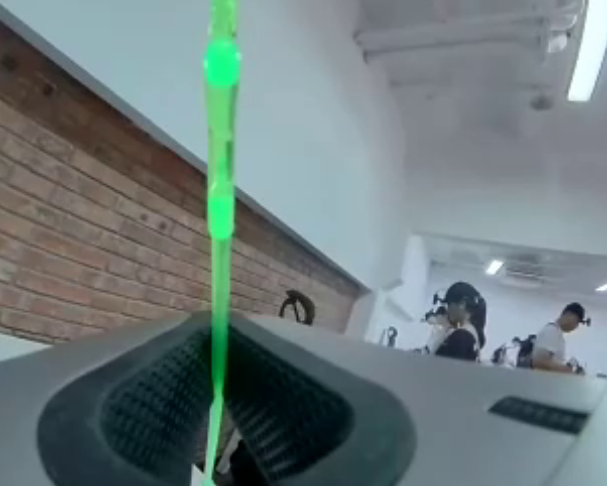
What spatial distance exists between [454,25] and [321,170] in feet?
3.826

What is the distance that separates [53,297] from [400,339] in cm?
504.3

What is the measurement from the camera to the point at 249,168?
1.067m

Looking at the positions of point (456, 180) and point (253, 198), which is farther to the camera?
point (456, 180)

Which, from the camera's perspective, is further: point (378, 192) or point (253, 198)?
point (378, 192)

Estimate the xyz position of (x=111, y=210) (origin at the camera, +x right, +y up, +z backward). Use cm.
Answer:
(-55.2, 7.3, -77.1)

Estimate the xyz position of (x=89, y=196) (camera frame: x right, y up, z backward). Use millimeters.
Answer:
(-581, 104, -696)

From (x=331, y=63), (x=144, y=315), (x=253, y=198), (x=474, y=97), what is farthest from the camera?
(x=474, y=97)

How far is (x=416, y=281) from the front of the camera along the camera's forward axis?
5640mm

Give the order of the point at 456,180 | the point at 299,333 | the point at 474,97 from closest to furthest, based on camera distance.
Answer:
the point at 299,333 < the point at 474,97 < the point at 456,180

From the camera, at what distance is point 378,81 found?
223.8 cm

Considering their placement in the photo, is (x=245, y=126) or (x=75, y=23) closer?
(x=75, y=23)

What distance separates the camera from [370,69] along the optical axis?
2050 mm

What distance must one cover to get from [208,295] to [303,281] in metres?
0.861

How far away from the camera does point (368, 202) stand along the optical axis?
2377 millimetres

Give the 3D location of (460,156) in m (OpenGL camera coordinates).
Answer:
(1.638, 0.800, -3.045)

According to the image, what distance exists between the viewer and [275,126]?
115.3 centimetres

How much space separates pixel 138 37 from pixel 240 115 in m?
0.455

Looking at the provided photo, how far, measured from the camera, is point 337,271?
8.211ft

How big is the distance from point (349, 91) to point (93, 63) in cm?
158.5

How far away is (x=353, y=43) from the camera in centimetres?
174.6

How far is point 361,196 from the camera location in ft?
7.296

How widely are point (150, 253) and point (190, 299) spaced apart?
299 mm
